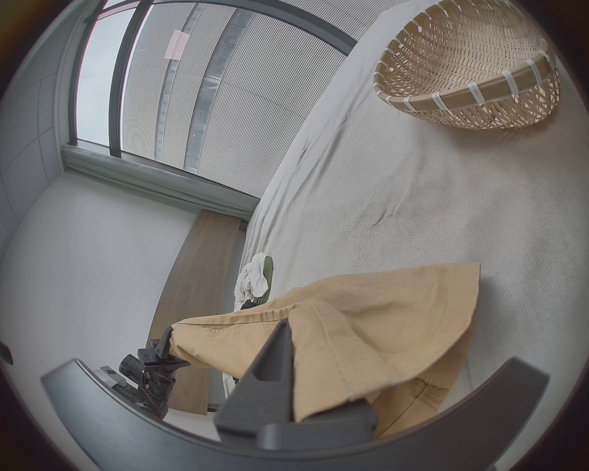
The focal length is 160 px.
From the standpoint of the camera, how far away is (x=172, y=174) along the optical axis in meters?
1.09

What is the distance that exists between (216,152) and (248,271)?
1.07 meters

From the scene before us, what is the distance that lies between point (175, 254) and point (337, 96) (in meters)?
1.42

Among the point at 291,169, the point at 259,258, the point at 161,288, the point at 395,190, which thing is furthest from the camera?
the point at 161,288

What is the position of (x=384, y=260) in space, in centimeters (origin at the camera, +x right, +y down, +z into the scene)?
(10.8, 2.8, 17.3)

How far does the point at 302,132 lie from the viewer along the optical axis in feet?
2.76

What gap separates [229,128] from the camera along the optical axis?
996 millimetres

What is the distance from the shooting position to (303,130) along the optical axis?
826 millimetres

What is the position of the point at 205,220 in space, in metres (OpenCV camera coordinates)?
(-0.793, -0.142, 1.305)

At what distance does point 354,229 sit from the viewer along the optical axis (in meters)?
0.24

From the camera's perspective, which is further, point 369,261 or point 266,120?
point 266,120

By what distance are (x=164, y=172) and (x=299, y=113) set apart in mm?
1185

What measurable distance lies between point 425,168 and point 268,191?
1012 mm

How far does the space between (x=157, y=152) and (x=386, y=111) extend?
1728 mm

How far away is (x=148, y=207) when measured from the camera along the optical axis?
1.15 m

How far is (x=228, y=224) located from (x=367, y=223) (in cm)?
138.2

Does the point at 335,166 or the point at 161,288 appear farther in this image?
the point at 161,288

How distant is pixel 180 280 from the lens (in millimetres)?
912

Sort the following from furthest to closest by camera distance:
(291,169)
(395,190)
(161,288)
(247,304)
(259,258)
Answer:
(161,288) > (291,169) > (259,258) > (247,304) > (395,190)

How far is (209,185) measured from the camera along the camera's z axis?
48.28 inches

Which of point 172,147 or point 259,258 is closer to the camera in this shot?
point 259,258

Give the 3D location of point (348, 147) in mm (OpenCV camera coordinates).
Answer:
(120, -194, 309)

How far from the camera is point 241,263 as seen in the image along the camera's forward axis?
42.72 inches
